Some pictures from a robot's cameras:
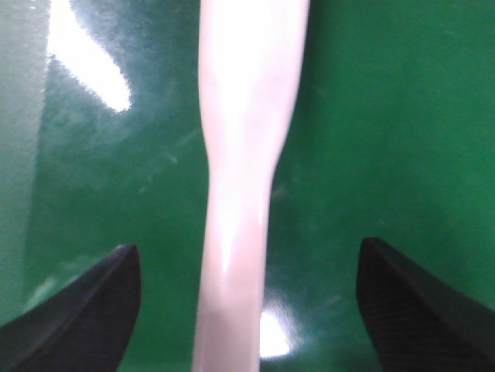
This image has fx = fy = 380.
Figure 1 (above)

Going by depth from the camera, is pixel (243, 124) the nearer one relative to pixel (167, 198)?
Yes.
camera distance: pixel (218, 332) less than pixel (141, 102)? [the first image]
Yes.
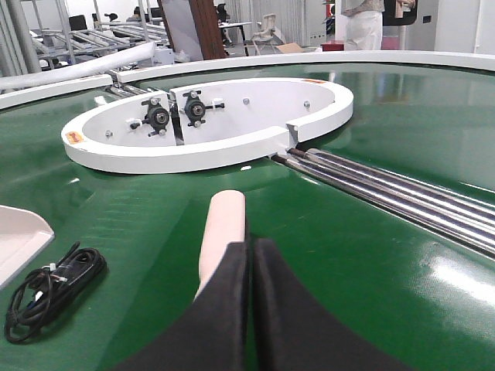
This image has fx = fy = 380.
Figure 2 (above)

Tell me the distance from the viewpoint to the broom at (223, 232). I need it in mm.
350 millimeters.
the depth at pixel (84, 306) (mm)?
365 millimeters.
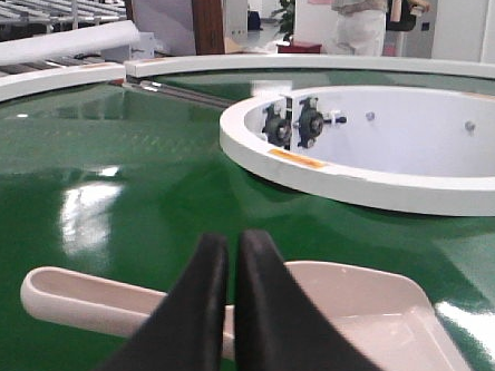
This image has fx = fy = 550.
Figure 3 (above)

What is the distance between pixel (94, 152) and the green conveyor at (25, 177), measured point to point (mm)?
121 millimeters.
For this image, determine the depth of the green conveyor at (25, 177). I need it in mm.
701 millimeters.
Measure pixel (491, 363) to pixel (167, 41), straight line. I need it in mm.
1857 millimeters.
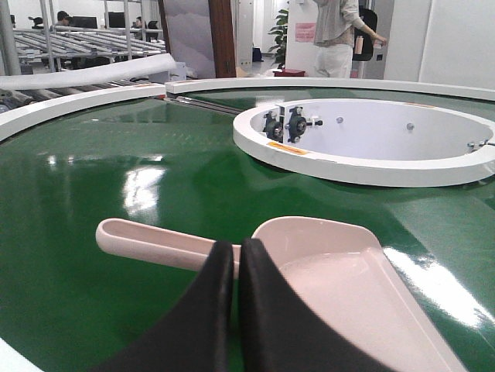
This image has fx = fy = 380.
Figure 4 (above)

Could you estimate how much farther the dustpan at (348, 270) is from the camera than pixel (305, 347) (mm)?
334 millimeters.
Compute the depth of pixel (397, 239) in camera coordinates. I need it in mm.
467 millimeters.
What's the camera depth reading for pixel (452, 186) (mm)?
617 millimeters.
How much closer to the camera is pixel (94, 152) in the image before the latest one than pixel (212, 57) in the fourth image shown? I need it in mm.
1154 millimeters.
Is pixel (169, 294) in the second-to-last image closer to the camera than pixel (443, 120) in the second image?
Yes.
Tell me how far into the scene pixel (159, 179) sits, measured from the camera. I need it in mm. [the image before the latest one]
711 millimeters.
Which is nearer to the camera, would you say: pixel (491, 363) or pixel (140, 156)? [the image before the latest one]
Pixel (491, 363).
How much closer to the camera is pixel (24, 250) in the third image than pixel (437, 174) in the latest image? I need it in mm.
79 millimeters.
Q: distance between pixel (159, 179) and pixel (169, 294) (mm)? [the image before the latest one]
616 millimeters.
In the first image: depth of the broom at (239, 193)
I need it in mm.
146 millimeters.
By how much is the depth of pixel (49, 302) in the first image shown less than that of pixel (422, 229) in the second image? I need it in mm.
343 millimeters.
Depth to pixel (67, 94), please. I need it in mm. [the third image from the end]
1386 millimeters.
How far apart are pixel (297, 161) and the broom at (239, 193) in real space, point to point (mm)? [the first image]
72 millimeters.
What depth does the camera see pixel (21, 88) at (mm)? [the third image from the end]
1819 millimeters.
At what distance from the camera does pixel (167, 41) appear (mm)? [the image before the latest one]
2069 millimeters.
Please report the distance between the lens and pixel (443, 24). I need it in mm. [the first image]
201 millimeters.
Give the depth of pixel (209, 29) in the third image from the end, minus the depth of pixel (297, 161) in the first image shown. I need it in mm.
1756 millimeters.
